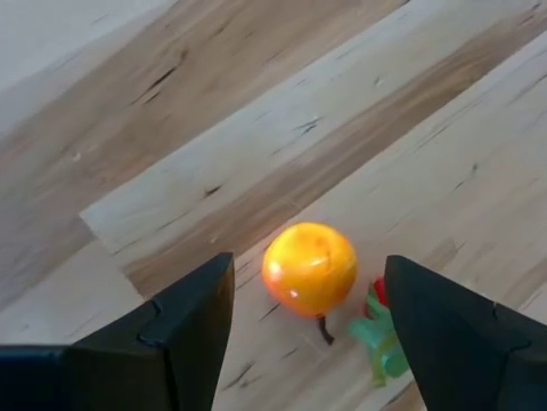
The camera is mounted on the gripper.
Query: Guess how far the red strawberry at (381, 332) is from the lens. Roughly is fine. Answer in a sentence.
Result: The red strawberry at (381, 332) appears at a camera distance of 13 centimeters.
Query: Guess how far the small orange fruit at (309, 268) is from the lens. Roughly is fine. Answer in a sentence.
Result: The small orange fruit at (309, 268) appears at a camera distance of 12 centimeters.
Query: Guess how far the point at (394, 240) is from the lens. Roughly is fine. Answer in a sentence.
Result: The point at (394, 240) appears at a camera distance of 15 centimeters.
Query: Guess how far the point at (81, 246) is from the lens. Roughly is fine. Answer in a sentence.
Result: The point at (81, 246) appears at a camera distance of 12 centimeters.
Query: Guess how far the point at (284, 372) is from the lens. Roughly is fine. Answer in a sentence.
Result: The point at (284, 372) appears at a camera distance of 14 centimeters.
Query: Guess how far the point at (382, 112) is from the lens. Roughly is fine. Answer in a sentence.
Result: The point at (382, 112) appears at a camera distance of 15 centimeters.
